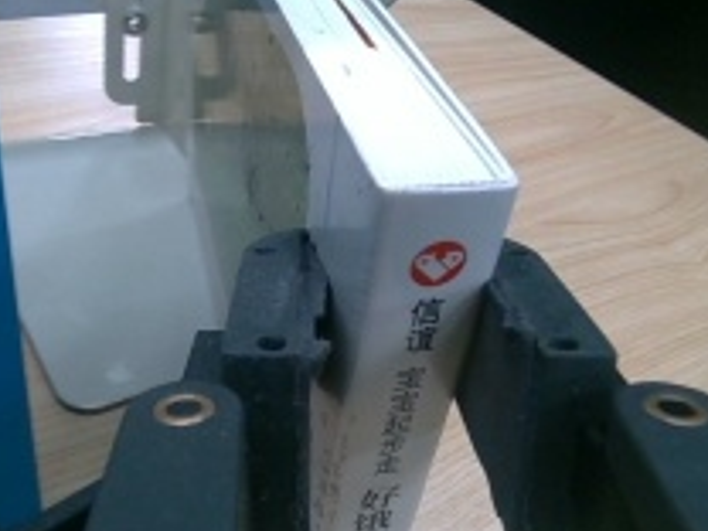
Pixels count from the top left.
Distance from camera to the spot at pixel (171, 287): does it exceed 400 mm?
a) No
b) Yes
a
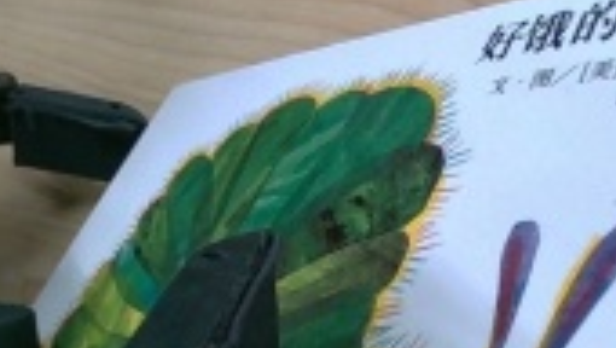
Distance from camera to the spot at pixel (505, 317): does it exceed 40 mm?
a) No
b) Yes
b
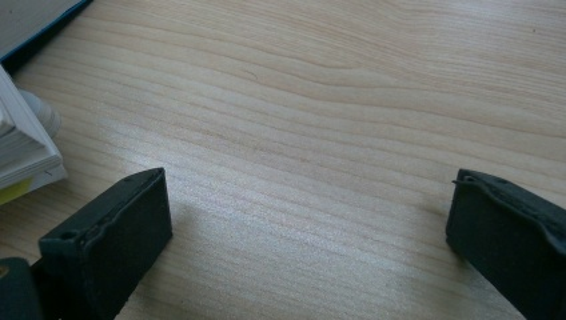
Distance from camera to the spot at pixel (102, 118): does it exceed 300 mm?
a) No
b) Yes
a
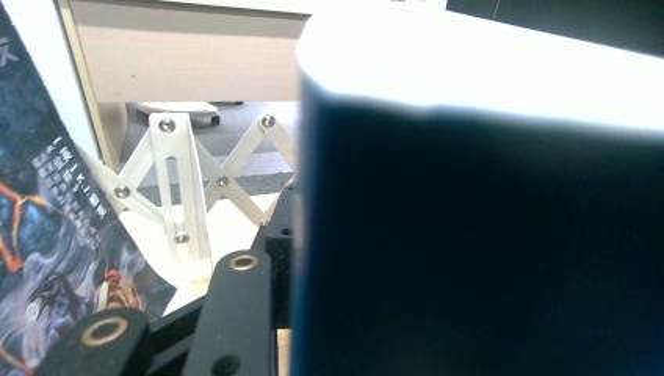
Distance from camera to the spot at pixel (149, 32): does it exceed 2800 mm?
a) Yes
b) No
b
